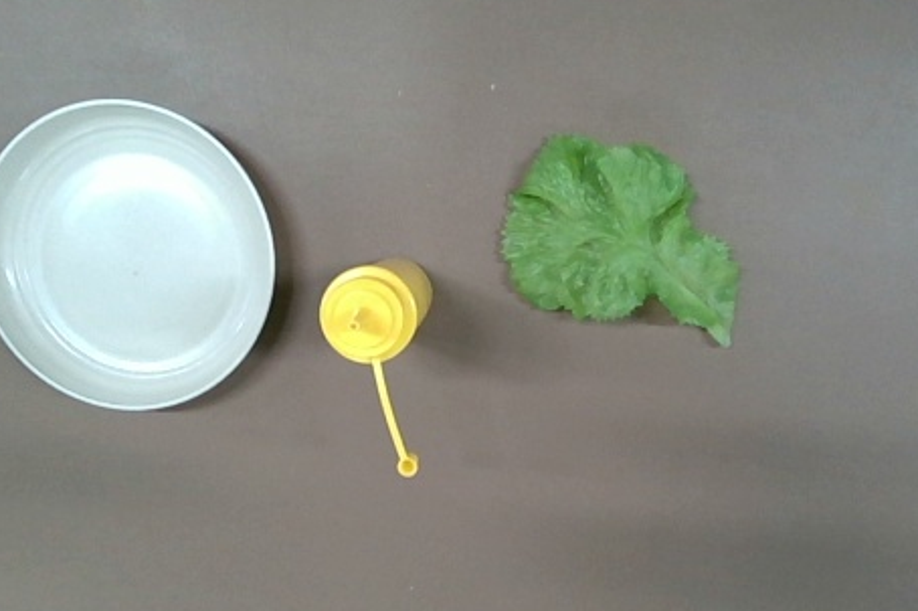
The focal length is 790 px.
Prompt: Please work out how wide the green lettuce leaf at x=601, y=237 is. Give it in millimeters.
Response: That'd be about 143 mm.

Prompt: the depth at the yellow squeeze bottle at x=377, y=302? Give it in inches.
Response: It's roughly 14.5 in from the lens.

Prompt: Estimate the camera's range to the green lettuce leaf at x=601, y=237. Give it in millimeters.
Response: 495 mm or so.

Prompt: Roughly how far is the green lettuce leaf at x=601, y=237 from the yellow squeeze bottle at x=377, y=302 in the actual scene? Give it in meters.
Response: Straight line: 0.189 m.

